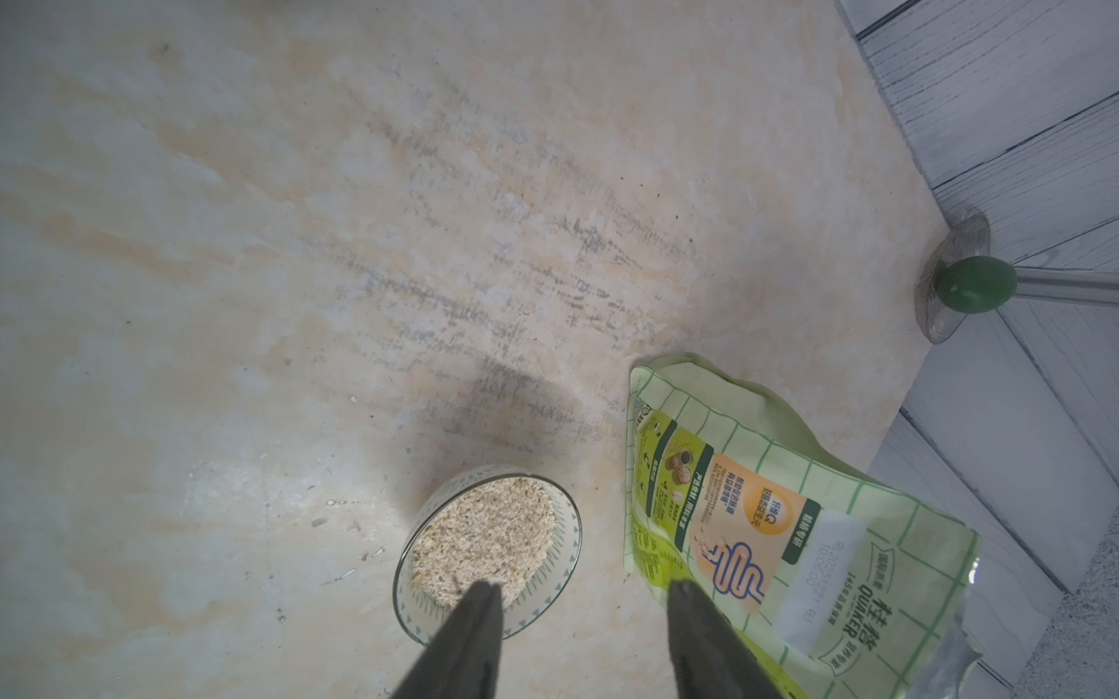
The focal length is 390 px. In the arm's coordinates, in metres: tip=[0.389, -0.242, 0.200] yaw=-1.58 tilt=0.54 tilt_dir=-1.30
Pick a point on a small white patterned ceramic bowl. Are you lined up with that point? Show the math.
Small white patterned ceramic bowl: pixel (421, 615)
Going straight down, the gripper lands at: (426, 367)
Error right in the picture ≈ -0.028 m
Error up in the picture ≈ -0.126 m
Picture right, in the arm's axes = (cos(yaw), sin(yaw)) = (cos(-1.58), sin(-1.58)) = (-0.009, -1.000)
Picture up, in the arm's axes = (-sin(yaw), cos(yaw)) = (1.000, -0.009)
Move = error right · picture right + error up · picture up = -0.028 · (-0.009, -1.000) + (-0.126) · (1.000, -0.009) = (-0.126, 0.029) m
Target = tip + move = (0.389, -0.242) + (-0.126, 0.029) = (0.263, -0.213) m
Distance to move = √((-0.126)² + 0.029²) = 0.129 m
Lined up (within 0.02 m)? 0.129 ≥ 0.02, so no
